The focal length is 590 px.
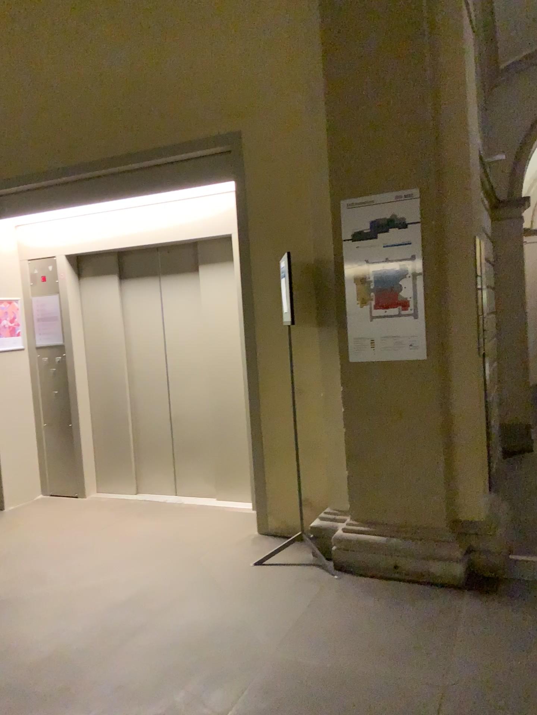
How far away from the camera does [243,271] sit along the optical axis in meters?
3.94

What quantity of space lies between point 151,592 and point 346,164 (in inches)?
101

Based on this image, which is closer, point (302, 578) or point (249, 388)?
point (302, 578)

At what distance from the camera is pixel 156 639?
273 cm

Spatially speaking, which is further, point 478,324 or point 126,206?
point 126,206

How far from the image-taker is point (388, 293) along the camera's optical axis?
324cm

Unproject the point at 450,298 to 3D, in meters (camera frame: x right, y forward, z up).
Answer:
(1.01, 3.27, 0.28)

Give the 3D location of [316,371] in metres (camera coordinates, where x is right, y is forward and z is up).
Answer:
(0.31, 3.79, -0.14)

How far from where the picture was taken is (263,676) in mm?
2416

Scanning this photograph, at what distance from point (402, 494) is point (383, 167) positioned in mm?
1799

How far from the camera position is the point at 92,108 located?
14.3ft

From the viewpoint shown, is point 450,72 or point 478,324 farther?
point 478,324

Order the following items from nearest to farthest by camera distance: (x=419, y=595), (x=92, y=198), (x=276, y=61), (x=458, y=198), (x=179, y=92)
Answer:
(x=419, y=595)
(x=458, y=198)
(x=276, y=61)
(x=179, y=92)
(x=92, y=198)

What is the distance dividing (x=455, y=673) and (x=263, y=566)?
52.5 inches

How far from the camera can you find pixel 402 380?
10.7 feet

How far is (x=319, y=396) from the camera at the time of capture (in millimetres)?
3785

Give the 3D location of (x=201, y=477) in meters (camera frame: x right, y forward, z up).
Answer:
(-0.54, 4.88, -1.05)

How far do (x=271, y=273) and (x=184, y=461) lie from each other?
193cm

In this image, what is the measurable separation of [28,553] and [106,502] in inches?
42.9

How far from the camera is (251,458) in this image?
400 cm

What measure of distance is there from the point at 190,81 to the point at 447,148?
1857mm

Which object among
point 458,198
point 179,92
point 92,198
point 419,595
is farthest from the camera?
point 92,198

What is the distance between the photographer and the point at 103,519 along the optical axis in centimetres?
449
